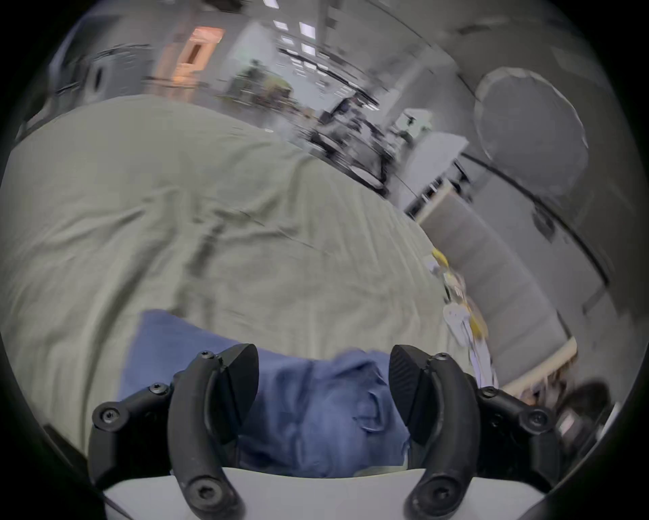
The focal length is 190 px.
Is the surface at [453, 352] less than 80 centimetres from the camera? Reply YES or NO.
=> YES.
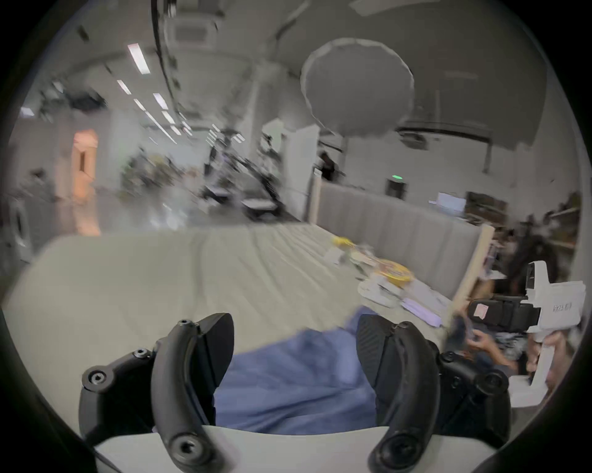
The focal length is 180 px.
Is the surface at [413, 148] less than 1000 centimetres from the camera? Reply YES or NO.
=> YES.
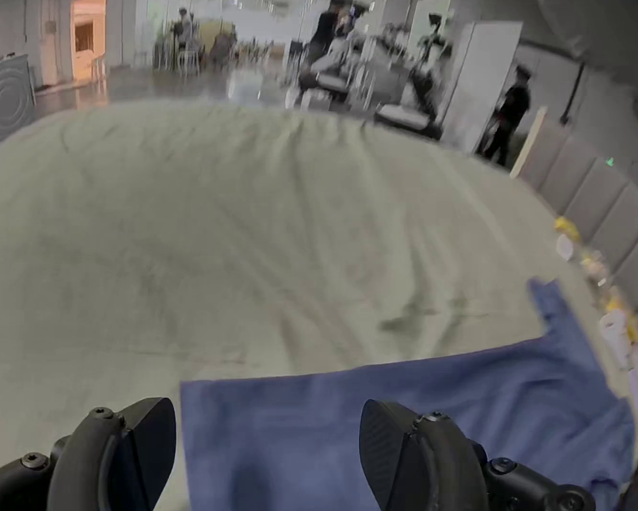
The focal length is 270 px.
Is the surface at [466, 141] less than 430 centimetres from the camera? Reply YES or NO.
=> YES.
